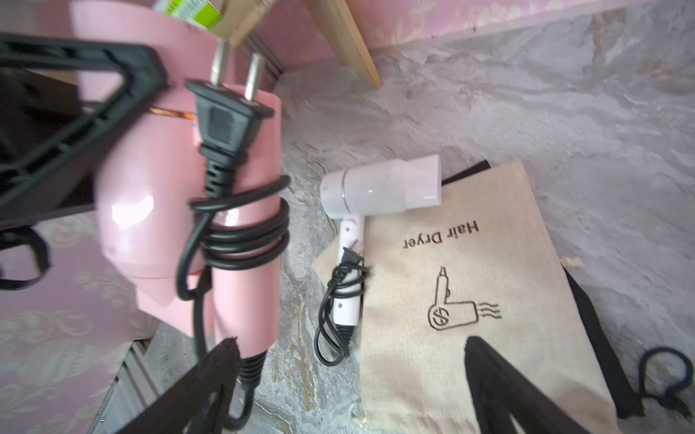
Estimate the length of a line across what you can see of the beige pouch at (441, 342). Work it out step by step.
Physical size ≈ 21.1 cm
Opposite edges: (360, 373), (571, 294)
Apparent size = √((571 − 360)² + (373 − 294)²) = 225 px
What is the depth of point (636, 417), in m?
0.183
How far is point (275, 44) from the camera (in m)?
0.631
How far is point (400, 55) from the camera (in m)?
0.462
